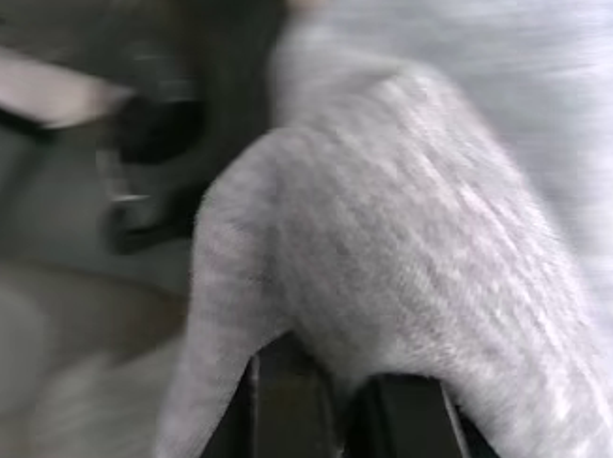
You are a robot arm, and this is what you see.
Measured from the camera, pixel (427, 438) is 67 millimetres away.
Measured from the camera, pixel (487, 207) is 81 millimetres away.
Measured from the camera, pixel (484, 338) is 74 millimetres away.
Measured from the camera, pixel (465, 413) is 73 millimetres away.
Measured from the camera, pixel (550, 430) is 76 millimetres away.
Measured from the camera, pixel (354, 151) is 82 millimetres away.
